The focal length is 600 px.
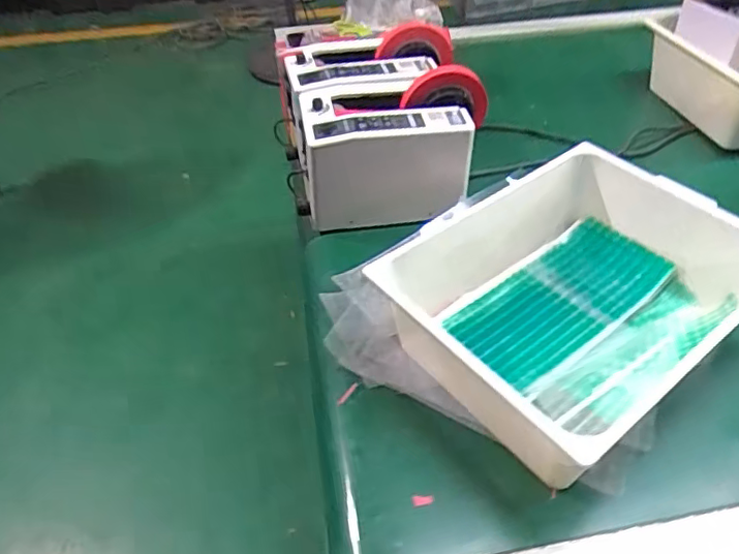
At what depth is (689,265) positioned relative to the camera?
2.222 ft

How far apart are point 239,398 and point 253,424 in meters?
0.081

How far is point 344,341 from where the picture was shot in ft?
2.152

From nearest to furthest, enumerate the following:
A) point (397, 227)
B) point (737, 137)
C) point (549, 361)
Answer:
1. point (549, 361)
2. point (397, 227)
3. point (737, 137)

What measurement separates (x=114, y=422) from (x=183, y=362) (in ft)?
0.829

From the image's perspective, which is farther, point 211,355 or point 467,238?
point 211,355

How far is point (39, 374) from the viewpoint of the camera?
1.830 metres

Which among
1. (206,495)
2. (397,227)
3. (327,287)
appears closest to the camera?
(327,287)

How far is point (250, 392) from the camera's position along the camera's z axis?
165.7cm

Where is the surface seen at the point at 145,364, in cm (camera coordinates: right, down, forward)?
(-63.4, 24.8, 175.6)

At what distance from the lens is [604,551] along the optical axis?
50.0 centimetres

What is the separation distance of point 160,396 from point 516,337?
4.354ft

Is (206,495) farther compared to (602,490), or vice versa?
(206,495)

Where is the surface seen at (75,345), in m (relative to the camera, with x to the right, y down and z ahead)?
(-0.868, 0.204, 1.851)

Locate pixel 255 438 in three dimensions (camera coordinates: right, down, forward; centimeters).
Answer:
(-30.4, 43.5, 164.3)

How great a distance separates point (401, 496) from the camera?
0.554 meters

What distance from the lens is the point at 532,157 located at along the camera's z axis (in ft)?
2.984

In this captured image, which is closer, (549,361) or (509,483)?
(509,483)

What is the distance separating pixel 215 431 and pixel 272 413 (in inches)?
7.06

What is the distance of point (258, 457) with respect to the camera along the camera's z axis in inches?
64.33

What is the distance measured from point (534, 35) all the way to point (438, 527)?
3.536ft

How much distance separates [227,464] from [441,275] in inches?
47.76

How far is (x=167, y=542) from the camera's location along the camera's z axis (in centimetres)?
162.6
